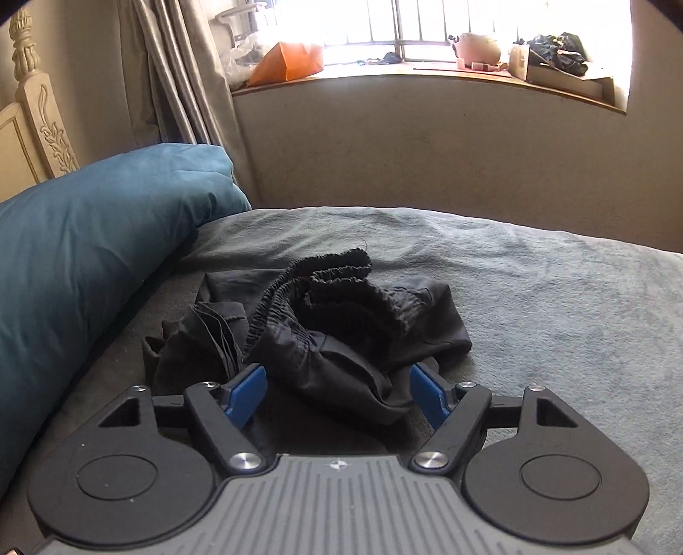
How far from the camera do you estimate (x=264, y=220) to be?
444 mm

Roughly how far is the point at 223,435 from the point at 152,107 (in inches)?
43.24

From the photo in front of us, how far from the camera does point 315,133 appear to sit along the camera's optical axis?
0.997 meters

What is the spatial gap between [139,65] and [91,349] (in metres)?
0.936

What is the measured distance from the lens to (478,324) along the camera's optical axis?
11.02 inches

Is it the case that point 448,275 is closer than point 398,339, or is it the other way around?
point 398,339

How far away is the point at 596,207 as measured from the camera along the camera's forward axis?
2.723 feet

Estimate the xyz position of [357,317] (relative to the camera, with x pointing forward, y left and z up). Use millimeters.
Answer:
(198, -11, -15)

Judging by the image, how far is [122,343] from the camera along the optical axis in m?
0.317

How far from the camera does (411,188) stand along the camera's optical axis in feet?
3.416

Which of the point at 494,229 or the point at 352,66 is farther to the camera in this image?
the point at 352,66

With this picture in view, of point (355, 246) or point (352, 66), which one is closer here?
point (355, 246)

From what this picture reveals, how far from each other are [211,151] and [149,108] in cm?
66.1

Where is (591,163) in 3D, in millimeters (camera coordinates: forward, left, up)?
(747, -836, 429)

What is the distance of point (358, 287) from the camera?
199 millimetres

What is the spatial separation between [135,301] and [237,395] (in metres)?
0.330

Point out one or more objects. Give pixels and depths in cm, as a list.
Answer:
- blue pillow (94, 239): 26.1 cm

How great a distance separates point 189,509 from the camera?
4.1cm
